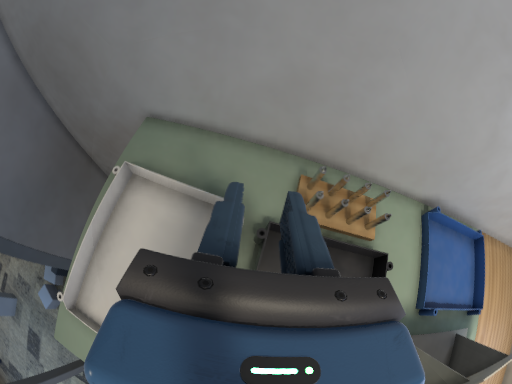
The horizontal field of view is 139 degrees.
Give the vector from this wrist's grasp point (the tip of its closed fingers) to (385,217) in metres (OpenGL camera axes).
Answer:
(0.233, -0.038, -0.183)

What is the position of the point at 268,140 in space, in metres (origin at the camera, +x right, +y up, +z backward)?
(0.028, 0.114, -0.457)

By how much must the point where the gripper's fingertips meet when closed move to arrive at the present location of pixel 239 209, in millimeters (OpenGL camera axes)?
(-14, -1, 38)

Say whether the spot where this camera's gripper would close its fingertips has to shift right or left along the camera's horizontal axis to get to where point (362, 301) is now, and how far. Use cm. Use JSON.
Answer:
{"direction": "right", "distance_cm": 3.0}

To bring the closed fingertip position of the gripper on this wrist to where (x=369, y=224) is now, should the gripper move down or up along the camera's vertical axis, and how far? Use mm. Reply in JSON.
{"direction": "down", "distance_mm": 58}

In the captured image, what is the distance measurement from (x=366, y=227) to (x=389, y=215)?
0.240 feet

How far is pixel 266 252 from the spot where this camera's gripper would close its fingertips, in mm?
242

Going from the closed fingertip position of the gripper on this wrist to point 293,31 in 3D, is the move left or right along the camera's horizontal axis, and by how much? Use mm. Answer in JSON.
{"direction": "right", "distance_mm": 46}

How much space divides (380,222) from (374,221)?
0.017 metres

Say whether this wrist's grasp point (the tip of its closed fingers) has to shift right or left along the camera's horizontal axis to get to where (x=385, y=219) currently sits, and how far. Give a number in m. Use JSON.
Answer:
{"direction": "right", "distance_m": 0.234}

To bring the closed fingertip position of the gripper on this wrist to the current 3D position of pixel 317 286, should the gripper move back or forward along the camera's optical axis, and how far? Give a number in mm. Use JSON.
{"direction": "back", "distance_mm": 91}

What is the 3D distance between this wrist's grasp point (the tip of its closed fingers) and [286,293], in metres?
0.097

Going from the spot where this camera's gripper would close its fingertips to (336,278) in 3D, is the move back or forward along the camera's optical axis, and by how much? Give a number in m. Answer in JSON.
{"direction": "back", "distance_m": 0.087}

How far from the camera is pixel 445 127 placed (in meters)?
0.257

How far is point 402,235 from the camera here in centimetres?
42.2

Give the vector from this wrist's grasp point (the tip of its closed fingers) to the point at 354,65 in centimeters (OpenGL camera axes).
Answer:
(13.7, 19.1, -9.1)

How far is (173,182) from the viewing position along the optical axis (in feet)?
1.199

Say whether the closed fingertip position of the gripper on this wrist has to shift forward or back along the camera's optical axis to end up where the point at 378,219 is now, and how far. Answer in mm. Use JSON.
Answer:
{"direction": "forward", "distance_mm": 202}

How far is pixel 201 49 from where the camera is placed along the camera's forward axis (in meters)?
0.284
